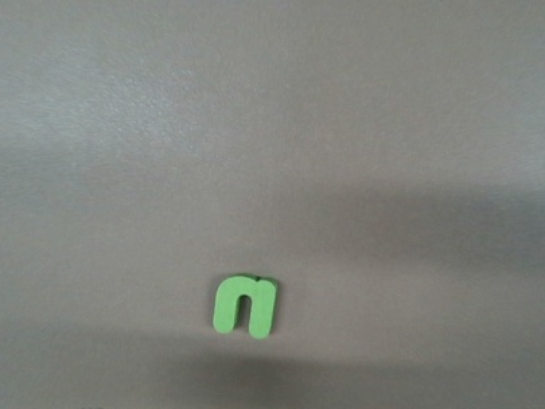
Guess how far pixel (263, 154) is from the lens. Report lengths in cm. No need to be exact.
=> Approx. 21 cm.
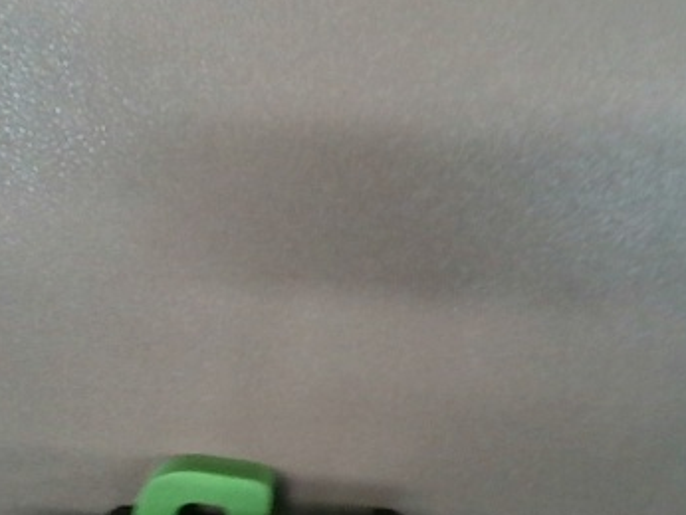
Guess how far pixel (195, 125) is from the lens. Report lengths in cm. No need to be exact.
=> Approx. 14 cm.
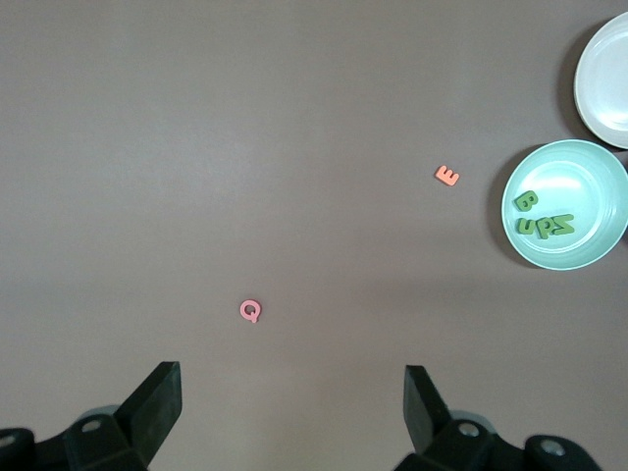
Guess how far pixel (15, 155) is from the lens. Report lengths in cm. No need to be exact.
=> Approx. 60 cm.
